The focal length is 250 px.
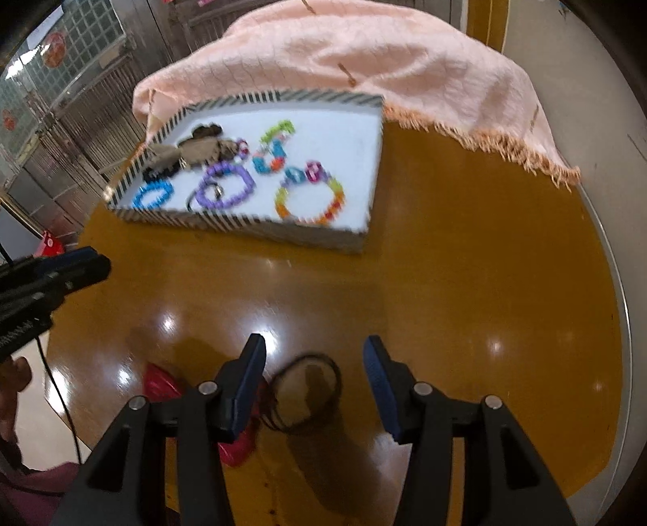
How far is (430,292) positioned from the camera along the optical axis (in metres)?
0.183

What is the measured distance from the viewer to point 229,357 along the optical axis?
7.10 inches

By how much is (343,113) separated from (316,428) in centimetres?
36.0

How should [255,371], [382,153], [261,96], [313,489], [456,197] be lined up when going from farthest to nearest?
[261,96] > [382,153] > [456,197] > [313,489] > [255,371]

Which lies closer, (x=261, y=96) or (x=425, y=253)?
(x=425, y=253)

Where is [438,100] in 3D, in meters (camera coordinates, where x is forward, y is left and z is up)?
(0.255, -0.181, 0.254)

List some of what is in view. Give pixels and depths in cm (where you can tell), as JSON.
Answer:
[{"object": "black hair tie", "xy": [305, 391]}, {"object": "table", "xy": [485, 283], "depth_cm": 17.9}]

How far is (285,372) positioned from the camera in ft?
0.564

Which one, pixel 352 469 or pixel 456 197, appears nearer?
pixel 352 469

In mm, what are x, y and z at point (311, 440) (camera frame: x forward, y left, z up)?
(149, 1, -116)

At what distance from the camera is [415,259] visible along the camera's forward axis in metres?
0.196

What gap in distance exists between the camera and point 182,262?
0.224m

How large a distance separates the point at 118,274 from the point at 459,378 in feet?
1.194

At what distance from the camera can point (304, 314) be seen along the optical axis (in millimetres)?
189

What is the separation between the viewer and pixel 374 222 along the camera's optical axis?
21.6cm

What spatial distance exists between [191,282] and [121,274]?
11.6 centimetres

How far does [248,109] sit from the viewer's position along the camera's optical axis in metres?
0.312

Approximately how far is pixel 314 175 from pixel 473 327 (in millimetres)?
201
